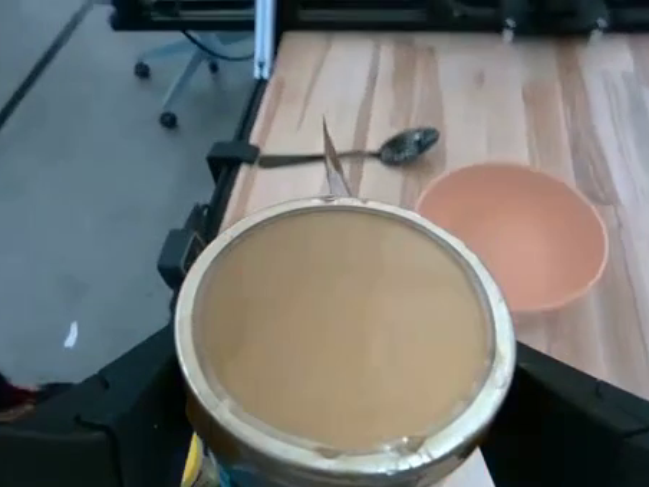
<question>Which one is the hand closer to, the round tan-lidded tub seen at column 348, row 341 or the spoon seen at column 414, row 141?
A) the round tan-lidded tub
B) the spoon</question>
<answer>A) the round tan-lidded tub</answer>
